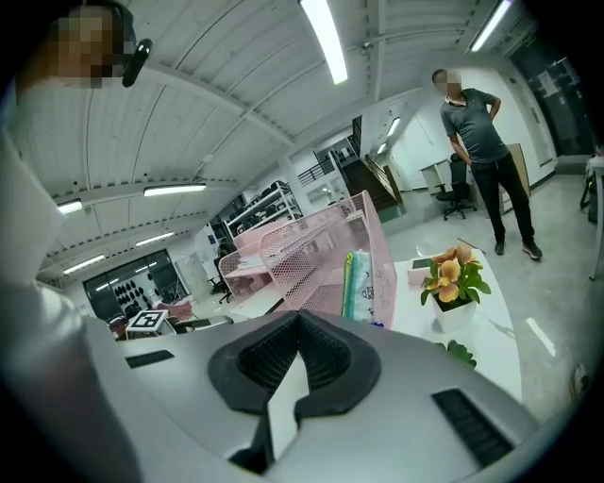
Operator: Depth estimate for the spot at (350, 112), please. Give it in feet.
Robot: 7.7 feet
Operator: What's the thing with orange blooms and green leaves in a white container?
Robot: A potted flowering plant
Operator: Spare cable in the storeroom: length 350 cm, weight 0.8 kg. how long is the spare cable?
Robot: The spare cable is 350 cm long.
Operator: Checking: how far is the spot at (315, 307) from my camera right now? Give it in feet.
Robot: 0.8 feet
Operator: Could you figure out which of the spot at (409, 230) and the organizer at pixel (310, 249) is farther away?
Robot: the spot at (409, 230)
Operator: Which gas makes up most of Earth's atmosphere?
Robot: Nitrogen
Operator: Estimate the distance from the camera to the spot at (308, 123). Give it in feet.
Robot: 8.4 feet
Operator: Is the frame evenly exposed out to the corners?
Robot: No, the corners are dark from the fisheye lens, while the middle is well lit.
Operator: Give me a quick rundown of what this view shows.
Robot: It's a wide fisheye view of a bright indoor workspace with a white ribbed ceiling and strip lights. Pink mesh holders and a potted plant sit on a white surface just past the dark gripper. A man stands on the right, and part of another person's head shows at the top left.
